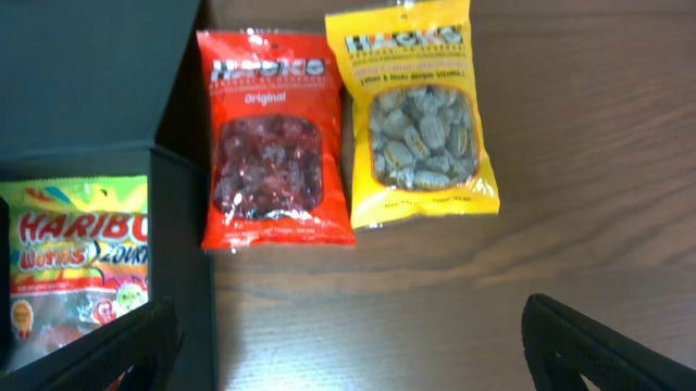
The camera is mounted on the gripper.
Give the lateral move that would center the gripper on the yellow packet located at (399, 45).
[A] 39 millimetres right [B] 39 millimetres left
A
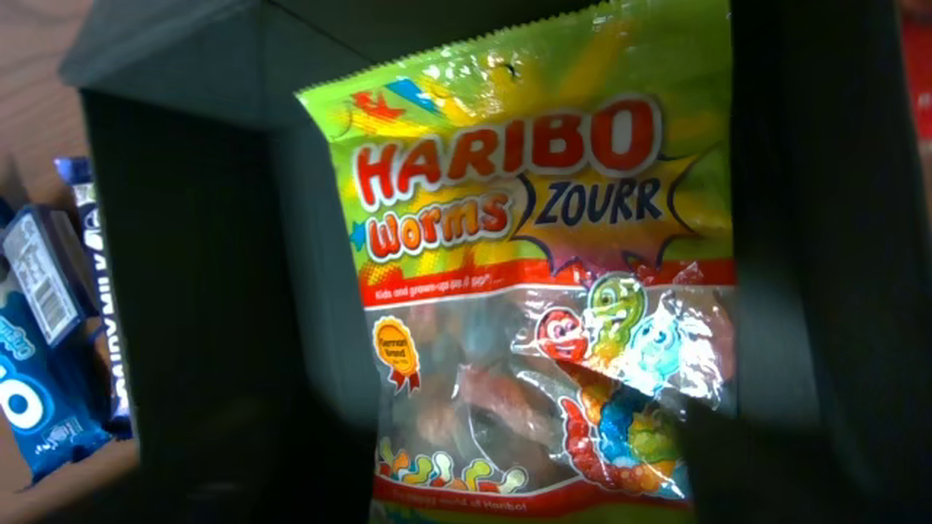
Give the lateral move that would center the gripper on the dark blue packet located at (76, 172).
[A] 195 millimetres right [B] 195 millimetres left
B
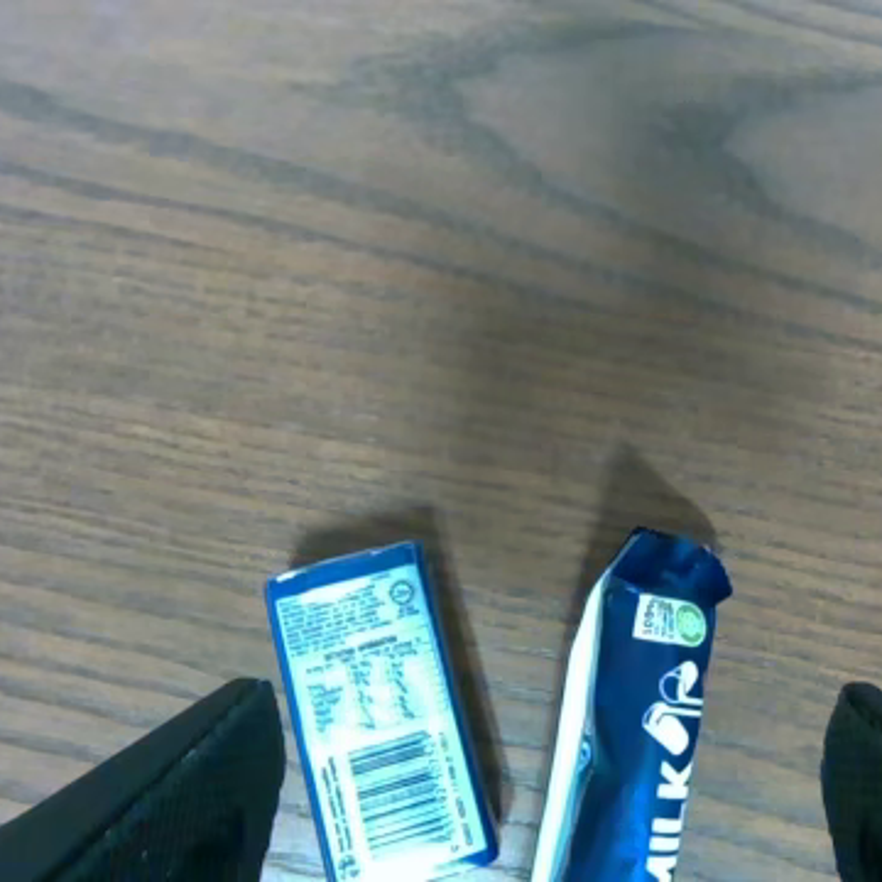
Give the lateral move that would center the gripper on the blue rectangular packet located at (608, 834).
15 millimetres right
